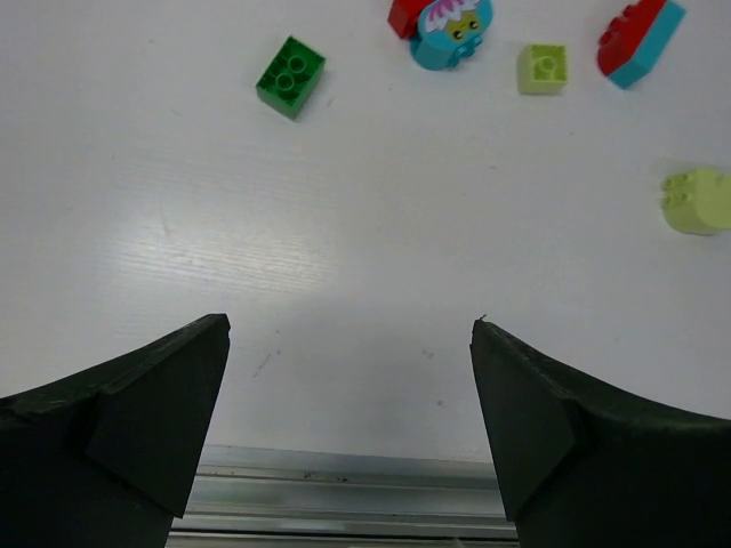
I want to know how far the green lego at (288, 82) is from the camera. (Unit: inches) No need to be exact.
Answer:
About 13 inches.
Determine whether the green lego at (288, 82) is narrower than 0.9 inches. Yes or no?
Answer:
no
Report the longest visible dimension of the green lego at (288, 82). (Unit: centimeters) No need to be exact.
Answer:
Around 5 centimeters long.
